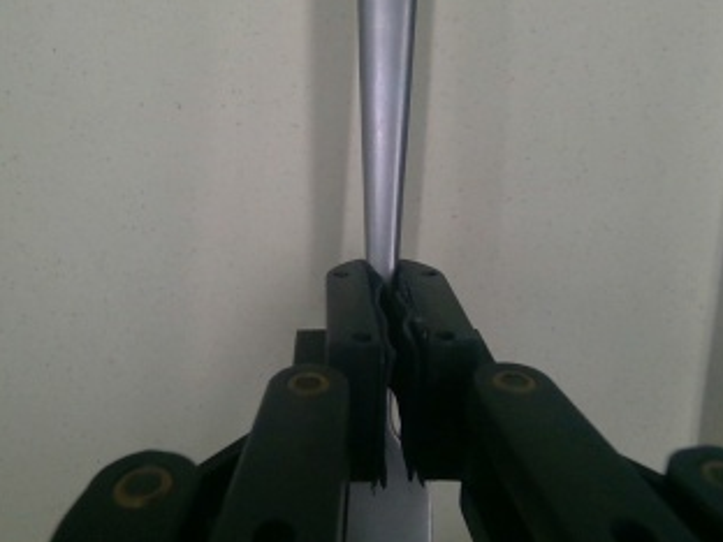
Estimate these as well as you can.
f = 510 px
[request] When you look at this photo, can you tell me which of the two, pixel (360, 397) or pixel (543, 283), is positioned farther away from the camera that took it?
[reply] pixel (543, 283)
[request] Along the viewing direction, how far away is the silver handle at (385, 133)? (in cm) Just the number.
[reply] 9.4
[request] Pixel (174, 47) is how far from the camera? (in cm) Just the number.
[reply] 12.1
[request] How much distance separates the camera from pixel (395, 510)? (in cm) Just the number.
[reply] 9.2
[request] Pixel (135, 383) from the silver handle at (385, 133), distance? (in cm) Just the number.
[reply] 8.7
